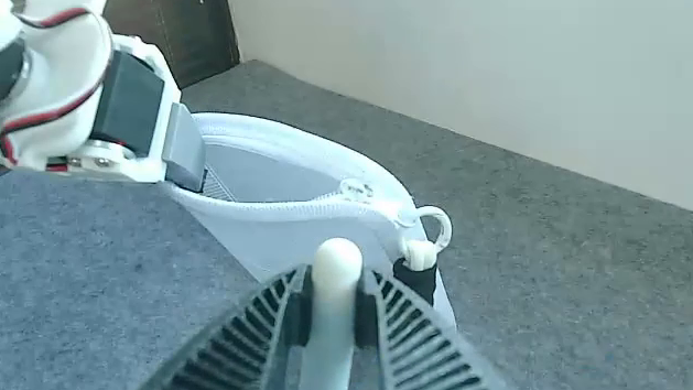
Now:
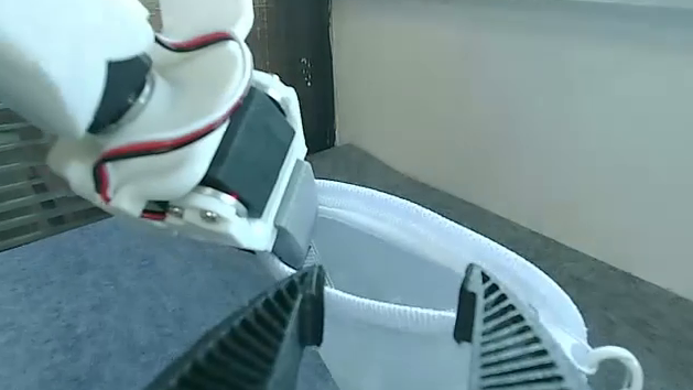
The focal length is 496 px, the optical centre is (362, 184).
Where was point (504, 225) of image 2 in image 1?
[405, 122]
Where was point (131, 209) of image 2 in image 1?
[36, 166]
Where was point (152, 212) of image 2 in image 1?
[55, 165]
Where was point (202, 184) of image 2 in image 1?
[91, 138]
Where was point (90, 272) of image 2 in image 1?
[13, 223]
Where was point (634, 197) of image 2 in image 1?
[508, 84]
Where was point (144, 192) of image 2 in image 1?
[44, 151]
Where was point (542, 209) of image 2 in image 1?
[436, 104]
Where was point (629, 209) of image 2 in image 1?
[506, 95]
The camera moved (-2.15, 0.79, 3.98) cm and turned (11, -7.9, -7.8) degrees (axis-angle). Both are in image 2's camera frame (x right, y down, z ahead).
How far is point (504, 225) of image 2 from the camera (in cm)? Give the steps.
Same point in image 1: (405, 122)
Lens distortion: small
Without the rotation = (405, 122) rotated by (-11, 7.9, 7.8) degrees = (477, 228)
Shift in x = 477 - 504 = -27 px
Pixels from centre = 477 - 362 = 115 px
Depth = (focal length * move right - pixels from centre * move ahead) / shift = (496 * (-2.15) - 115 * 3.98) / (-27) = (-1066.4 - 457.7) / (-27) = -1524.1 / (-27) = 56.4 cm
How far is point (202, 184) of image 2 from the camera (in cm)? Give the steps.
Same point in image 1: (91, 138)
Lens distortion: small
Without the rotation = (91, 138) rotated by (-11, 7.9, 7.8) degrees = (177, 204)
Shift in x = 177 - 202 = -25 px
Pixels from centre = 177 - 362 = -185 px
Depth = (focal length * move right - pixels from centre * move ahead) / shift = (496 * (-2.15) - (-185) * 3.98) / (-25) = (-1066.4 - (-736.3)) / (-25) = -330.1 / (-25) = 13.2 cm
